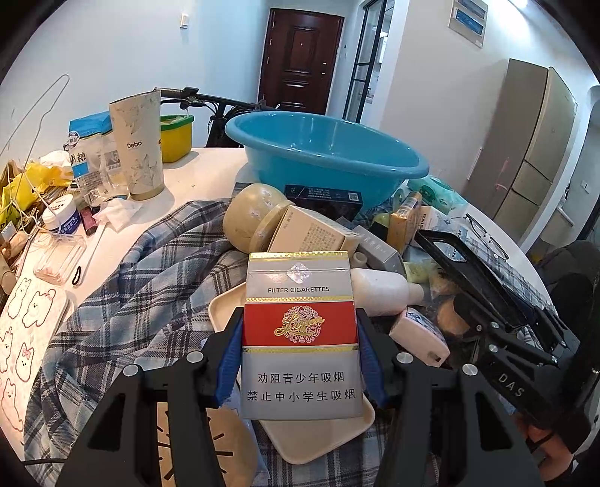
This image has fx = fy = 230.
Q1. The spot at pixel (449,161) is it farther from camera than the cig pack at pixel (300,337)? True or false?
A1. True

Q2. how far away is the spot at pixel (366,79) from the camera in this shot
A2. Approximately 1746 mm

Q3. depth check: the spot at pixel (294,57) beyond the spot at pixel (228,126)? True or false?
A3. True

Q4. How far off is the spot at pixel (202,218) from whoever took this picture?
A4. Approximately 258 mm

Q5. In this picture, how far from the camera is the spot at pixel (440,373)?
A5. Approximately 65 mm

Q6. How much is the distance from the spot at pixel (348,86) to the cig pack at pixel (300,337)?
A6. Approximately 3244 mm

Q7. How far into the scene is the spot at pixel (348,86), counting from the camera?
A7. Approximately 2383 mm

